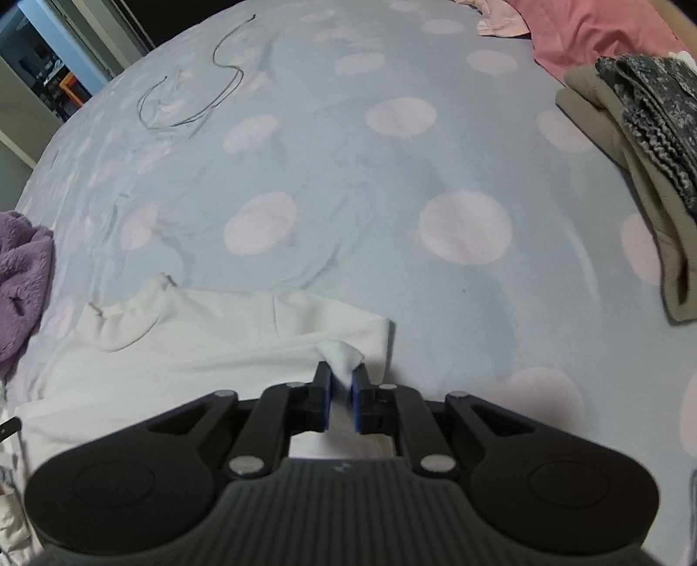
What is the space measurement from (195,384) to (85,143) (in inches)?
32.26

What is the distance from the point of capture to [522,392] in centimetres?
18.5

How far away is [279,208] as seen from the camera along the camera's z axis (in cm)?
29.3

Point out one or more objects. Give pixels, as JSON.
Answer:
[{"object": "thin cord", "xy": [197, 116]}]

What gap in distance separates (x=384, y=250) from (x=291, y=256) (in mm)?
78

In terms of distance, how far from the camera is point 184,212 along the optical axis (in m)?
0.329

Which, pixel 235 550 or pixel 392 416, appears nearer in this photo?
pixel 235 550

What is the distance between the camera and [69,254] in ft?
1.264

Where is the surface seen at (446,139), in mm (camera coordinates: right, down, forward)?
(99, -149, 278)

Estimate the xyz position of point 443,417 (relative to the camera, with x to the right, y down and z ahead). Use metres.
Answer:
(0.029, 0.035, 0.086)

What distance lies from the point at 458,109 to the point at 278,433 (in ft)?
1.140

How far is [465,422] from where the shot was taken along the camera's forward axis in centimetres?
7.4

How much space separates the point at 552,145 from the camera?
0.249m

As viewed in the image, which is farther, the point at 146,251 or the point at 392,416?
the point at 146,251

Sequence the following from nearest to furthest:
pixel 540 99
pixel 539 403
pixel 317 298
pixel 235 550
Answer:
pixel 235 550 < pixel 539 403 < pixel 317 298 < pixel 540 99

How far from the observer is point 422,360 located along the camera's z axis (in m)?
0.211

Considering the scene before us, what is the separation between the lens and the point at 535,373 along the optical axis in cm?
18.6

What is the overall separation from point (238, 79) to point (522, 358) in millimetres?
559
